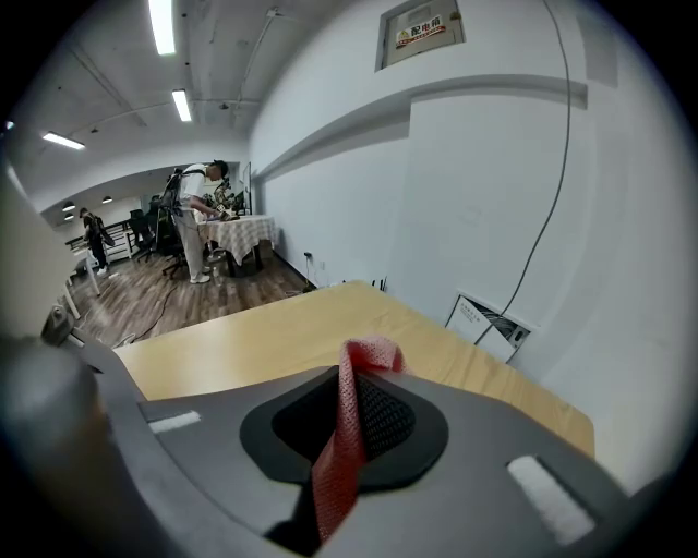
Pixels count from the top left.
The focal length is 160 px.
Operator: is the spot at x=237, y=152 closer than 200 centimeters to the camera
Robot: no
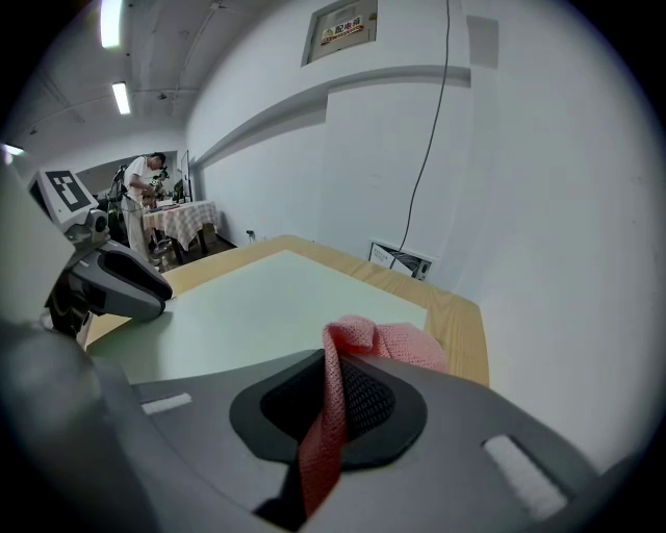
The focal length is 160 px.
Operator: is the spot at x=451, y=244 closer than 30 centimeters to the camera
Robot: no
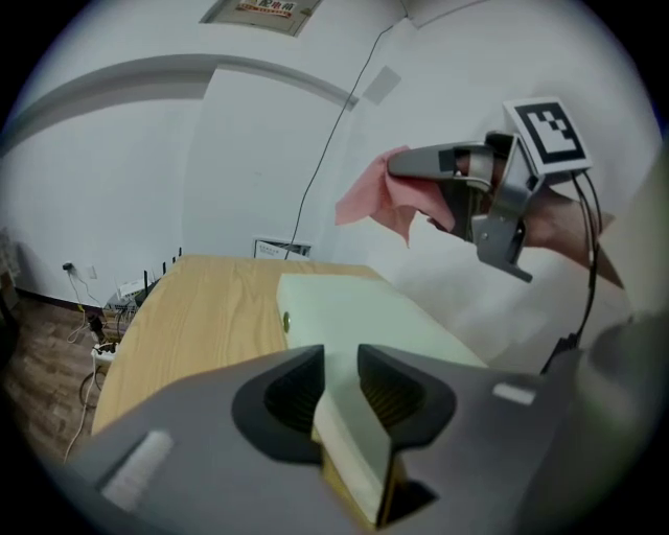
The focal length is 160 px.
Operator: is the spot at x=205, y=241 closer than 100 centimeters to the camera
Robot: yes
